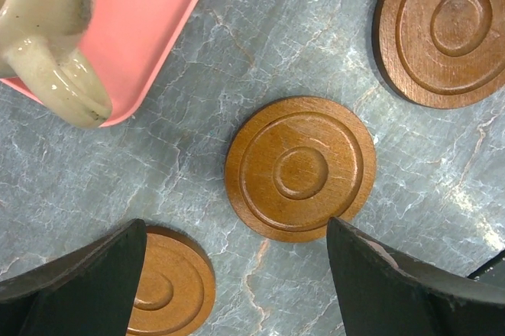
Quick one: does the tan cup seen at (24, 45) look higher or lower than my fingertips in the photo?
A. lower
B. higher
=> B.
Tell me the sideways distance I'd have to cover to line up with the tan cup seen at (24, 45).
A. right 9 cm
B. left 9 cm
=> B.
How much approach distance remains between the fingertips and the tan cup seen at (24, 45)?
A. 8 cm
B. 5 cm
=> B.
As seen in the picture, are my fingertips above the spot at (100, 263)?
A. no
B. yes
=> B.
